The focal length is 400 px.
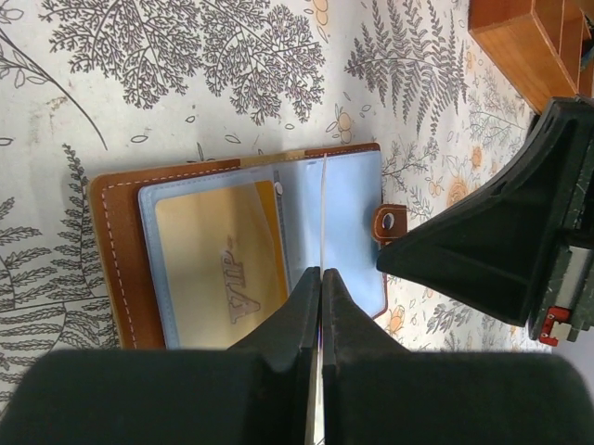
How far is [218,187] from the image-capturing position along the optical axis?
0.146 meters

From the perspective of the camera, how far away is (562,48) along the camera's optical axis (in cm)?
40.4

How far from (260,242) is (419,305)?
0.167 meters

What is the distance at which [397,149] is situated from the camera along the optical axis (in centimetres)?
25.1

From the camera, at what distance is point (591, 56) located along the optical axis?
44.5 cm

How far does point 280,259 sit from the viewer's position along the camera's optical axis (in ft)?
0.564

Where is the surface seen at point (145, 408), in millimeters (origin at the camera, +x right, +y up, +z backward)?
(-12, -14, -31)

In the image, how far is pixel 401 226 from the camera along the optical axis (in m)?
0.220

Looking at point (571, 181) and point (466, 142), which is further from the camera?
point (466, 142)

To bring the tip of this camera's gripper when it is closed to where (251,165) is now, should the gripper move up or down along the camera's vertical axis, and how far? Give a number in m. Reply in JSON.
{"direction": "up", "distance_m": 0.043}

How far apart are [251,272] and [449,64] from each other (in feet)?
0.780

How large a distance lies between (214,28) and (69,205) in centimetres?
8.6

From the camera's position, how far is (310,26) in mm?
193

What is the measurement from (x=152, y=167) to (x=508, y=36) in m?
0.311

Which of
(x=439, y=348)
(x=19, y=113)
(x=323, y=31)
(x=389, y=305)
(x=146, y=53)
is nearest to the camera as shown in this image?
(x=19, y=113)

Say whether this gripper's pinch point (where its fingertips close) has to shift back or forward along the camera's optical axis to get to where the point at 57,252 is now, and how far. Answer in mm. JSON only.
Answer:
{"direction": "back", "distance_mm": 23}

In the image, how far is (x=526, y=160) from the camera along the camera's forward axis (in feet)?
0.531

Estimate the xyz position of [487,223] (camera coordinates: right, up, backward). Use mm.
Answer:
(89, -1, -180)

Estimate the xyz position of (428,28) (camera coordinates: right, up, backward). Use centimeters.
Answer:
(9.2, 13.6, -27.1)

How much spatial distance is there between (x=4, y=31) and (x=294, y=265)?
0.406ft

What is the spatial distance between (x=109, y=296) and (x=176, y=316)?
0.86 inches

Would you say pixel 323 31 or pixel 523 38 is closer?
pixel 323 31

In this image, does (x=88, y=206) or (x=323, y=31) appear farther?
(x=323, y=31)

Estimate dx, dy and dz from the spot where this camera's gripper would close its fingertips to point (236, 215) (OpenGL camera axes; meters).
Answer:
(-0.032, 0.023, -0.003)

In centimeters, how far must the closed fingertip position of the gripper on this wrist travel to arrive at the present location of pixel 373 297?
9.0

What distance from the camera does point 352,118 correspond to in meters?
0.219

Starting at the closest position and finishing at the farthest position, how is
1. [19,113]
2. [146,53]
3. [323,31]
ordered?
[19,113]
[146,53]
[323,31]
